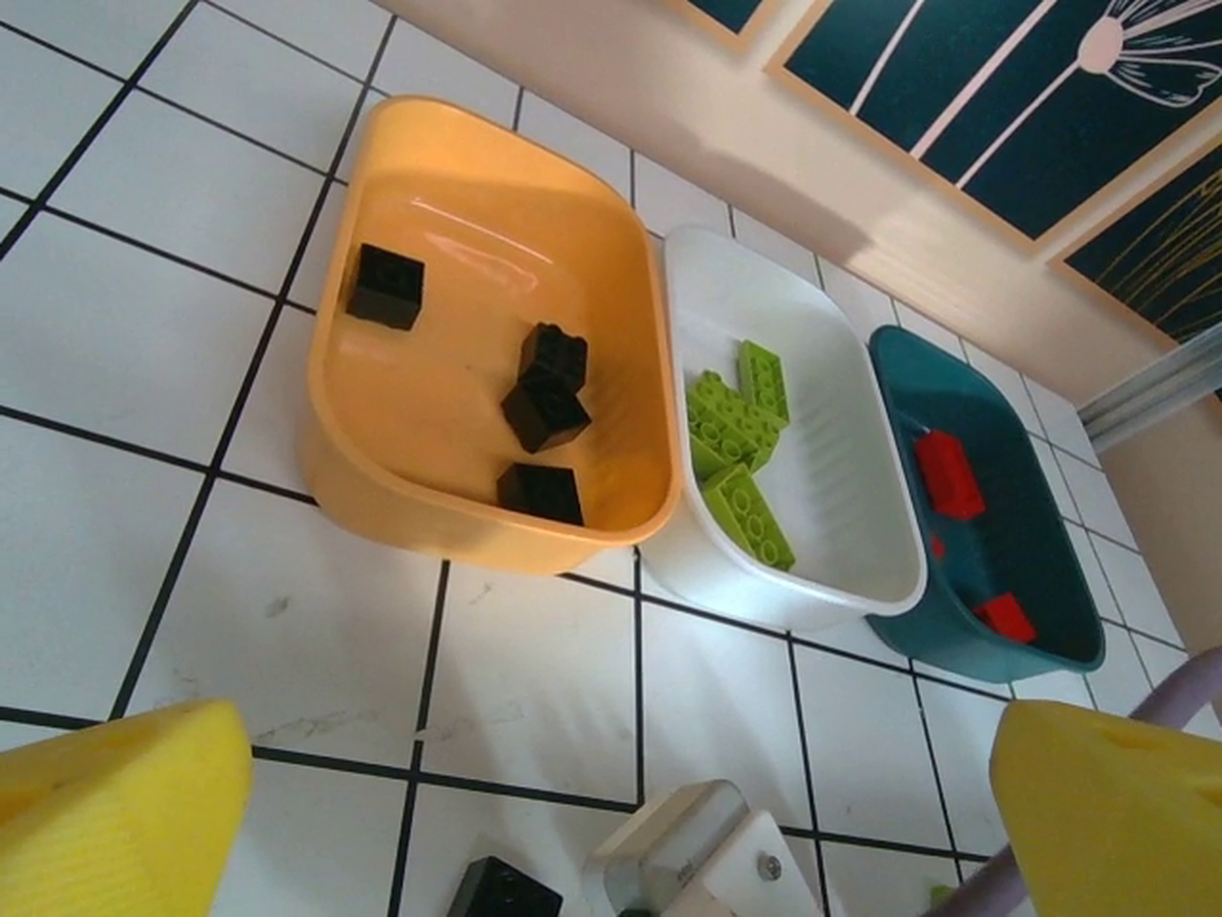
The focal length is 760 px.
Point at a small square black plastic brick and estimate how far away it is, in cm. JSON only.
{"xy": [388, 287], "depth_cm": 36.1}
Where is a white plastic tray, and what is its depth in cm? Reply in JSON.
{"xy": [833, 486], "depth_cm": 47.7}
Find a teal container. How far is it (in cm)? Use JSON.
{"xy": [1012, 549], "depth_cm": 54.0}
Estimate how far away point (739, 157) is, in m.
0.628
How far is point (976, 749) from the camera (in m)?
0.453
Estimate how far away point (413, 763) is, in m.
0.279
